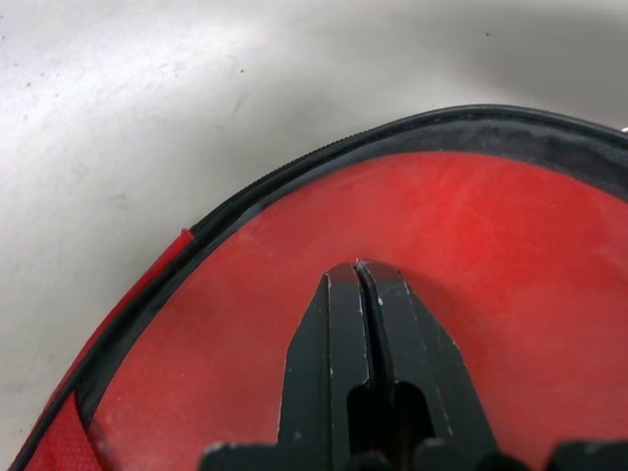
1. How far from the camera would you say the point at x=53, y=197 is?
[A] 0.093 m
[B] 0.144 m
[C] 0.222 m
[B]
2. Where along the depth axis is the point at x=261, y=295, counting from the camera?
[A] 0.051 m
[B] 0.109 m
[B]
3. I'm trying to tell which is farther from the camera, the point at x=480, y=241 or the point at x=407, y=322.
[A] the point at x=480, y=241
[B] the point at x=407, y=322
[A]
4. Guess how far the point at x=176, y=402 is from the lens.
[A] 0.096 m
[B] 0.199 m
[A]
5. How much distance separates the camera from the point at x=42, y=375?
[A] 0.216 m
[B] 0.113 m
[B]
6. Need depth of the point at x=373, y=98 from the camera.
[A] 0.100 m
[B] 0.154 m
[B]
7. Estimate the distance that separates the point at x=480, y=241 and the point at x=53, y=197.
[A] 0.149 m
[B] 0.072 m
[A]
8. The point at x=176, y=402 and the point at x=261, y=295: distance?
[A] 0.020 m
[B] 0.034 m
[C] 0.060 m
[B]
